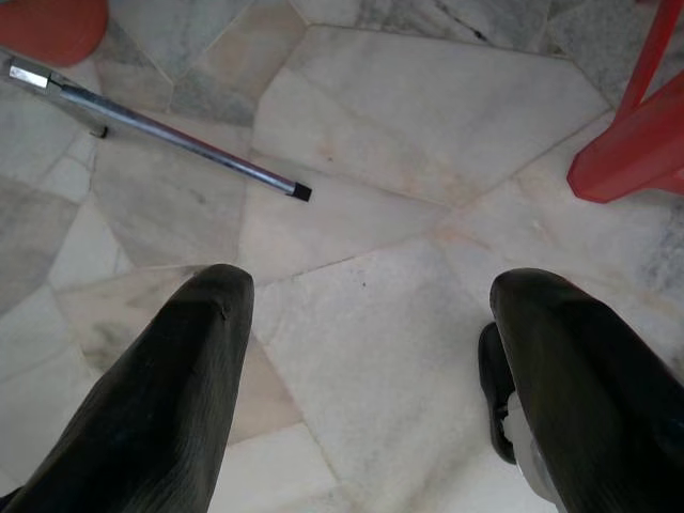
[request] quick q: the metal rod at (161, 133) farther from cam than the surface at (395, 173)? Write 1 for yes and 0 for no.
[reply] 0
[request] quick q: the surface at (52, 298) farther from cam than the surface at (282, 398)? Write 1 for yes and 0 for no.
[reply] 1
[request] quick q: the surface at (471, 472) farther from cam than the surface at (148, 155)? Write 1 for yes and 0 for no.
[reply] 0
